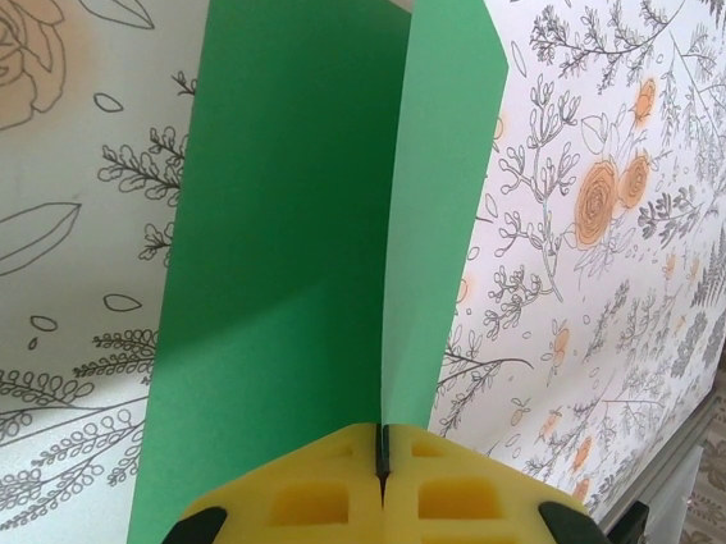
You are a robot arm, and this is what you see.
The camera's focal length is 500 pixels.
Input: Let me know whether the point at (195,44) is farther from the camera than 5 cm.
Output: Yes
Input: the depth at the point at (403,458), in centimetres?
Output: Roughly 7.6 cm
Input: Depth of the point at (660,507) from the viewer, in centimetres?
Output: Roughly 47.8 cm
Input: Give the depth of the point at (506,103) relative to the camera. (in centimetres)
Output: Roughly 16.0 cm
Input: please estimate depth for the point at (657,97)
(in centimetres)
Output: Roughly 23.7 cm
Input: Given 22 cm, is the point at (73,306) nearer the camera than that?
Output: Yes
